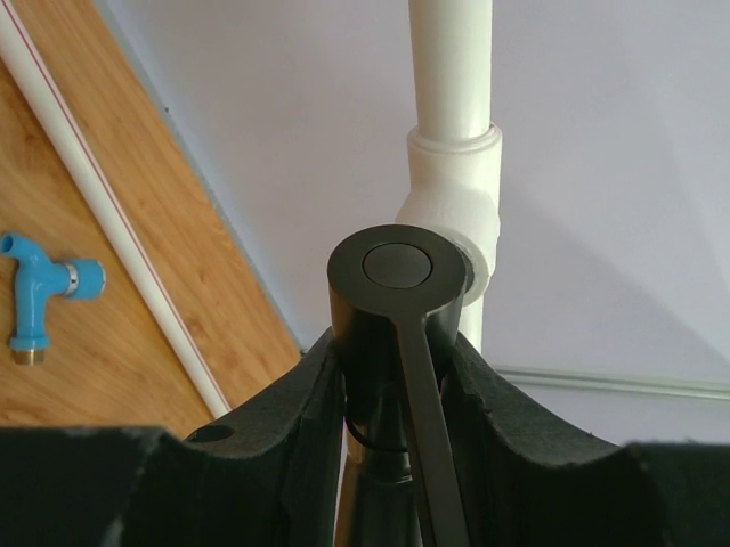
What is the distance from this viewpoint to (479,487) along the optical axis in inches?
3.57

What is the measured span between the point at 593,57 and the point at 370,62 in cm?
22.7

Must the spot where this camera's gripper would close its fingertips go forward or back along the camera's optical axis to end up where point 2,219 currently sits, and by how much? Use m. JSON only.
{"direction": "forward", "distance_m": 0.273}

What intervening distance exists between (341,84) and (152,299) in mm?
322

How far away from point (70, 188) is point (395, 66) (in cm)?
34.3

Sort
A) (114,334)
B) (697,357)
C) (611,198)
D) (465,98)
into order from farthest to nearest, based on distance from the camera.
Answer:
(697,357), (611,198), (114,334), (465,98)

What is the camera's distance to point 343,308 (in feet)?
0.333

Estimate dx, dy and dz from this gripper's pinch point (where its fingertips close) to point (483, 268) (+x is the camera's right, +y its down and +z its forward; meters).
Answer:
(0.030, -0.021, 0.013)

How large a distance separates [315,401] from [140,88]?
57.4cm

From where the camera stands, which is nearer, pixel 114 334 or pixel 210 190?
pixel 114 334

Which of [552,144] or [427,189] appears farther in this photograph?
[552,144]

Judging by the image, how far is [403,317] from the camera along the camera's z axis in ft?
0.314

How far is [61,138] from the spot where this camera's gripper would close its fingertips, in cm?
43.1

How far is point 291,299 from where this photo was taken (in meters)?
0.935

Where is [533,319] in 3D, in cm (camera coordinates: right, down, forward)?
(29.7, 8.1, 84.9)

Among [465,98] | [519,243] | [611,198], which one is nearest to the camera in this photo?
[465,98]

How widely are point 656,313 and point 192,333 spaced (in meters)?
0.717

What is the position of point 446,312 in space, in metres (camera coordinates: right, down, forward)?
(0.017, 0.008, 0.100)

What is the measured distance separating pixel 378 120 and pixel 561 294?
0.421 meters

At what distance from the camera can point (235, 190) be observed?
2.392ft

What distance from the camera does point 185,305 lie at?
0.664m

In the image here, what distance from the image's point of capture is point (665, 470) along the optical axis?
0.035 meters

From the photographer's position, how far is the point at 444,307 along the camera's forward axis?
3.84 inches

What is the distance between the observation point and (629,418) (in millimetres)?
917

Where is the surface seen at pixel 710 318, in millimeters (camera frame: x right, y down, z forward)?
(558, 73, 753)

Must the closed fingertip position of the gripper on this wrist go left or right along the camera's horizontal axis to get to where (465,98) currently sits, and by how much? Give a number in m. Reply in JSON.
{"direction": "right", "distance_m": 0.023}
